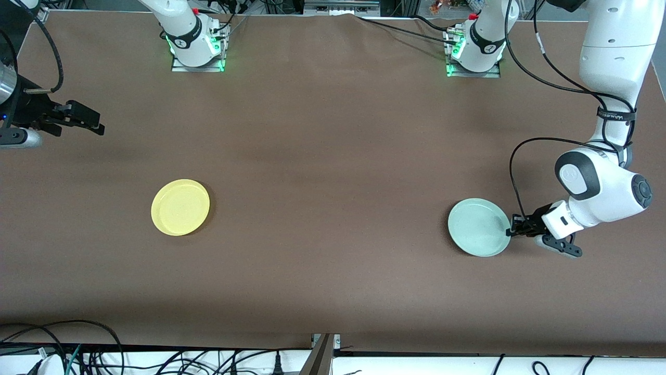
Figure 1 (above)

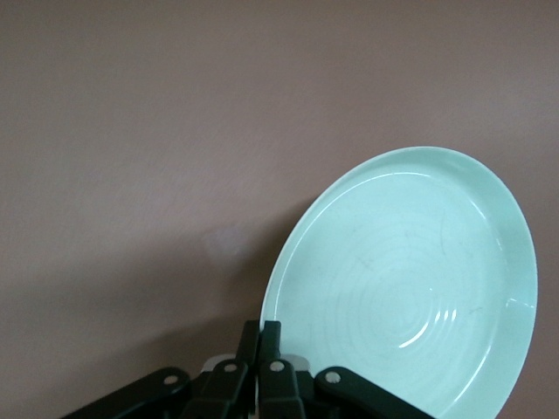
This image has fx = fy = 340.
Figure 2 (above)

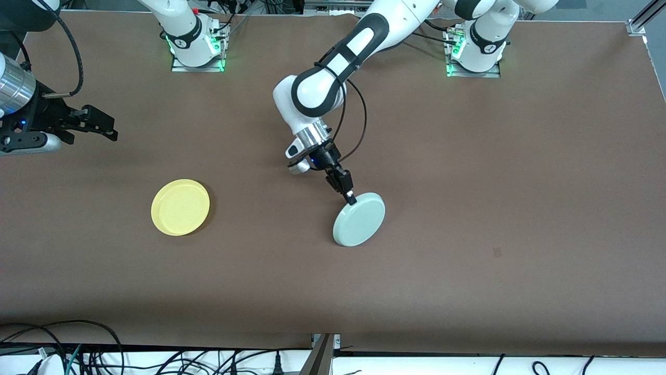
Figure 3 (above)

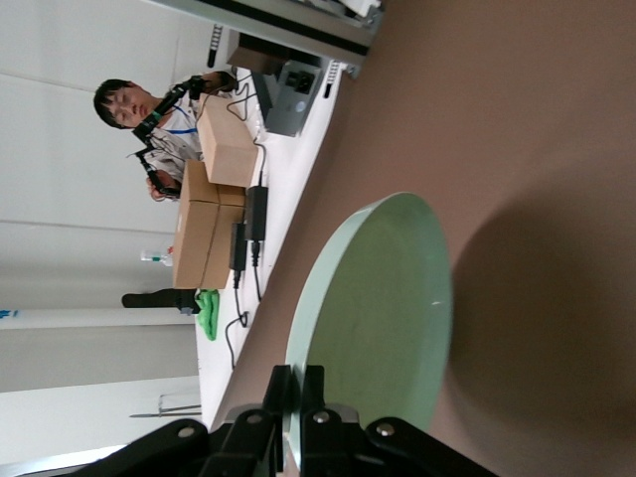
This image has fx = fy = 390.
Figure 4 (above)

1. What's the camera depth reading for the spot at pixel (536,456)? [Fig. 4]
Around 8.5 in.
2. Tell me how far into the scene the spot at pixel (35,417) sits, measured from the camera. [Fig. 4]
Around 81.6 in.
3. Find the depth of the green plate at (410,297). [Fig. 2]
Around 7.2 in.
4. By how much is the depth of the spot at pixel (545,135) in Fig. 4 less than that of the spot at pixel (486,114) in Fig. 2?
1.9 in.
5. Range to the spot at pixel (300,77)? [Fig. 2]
Around 9.2 in.
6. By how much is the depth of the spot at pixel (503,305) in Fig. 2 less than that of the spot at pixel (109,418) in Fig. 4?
80.3 in.
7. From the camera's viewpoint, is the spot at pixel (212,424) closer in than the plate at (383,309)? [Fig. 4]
No.
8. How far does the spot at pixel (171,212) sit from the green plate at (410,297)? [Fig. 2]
Around 5.7 in.
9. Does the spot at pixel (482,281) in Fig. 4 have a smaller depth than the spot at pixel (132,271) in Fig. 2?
No.
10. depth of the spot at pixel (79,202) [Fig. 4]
Around 80.6 in.
